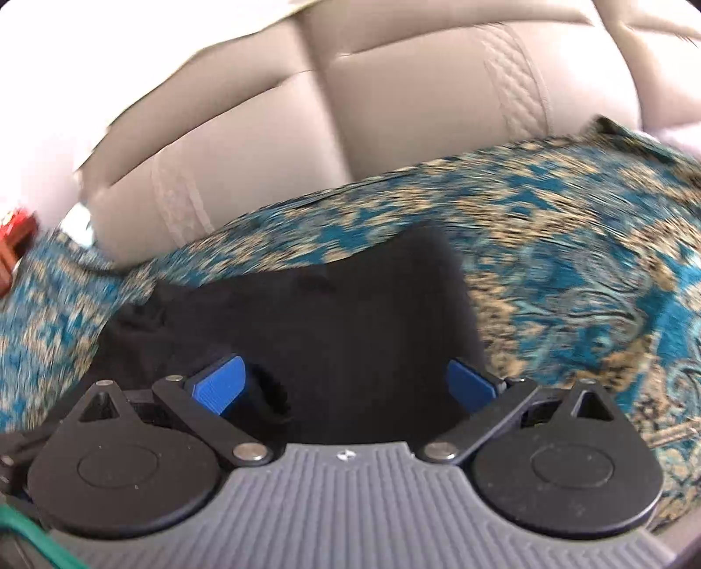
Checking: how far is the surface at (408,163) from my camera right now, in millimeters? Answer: 524 mm.
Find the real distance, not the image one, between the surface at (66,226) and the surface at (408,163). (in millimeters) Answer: 832 mm.
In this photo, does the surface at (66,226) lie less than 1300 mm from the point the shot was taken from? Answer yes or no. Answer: Yes.
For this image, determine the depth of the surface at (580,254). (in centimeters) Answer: 20.1 cm.
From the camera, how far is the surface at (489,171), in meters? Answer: 0.379 m.
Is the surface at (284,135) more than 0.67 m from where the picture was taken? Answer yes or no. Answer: No.
